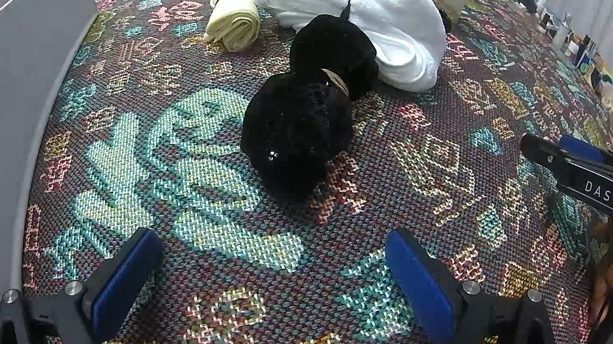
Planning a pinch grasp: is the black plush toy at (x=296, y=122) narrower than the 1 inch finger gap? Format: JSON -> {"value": false}
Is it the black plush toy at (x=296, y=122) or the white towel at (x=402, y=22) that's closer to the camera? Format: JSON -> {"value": "black plush toy"}
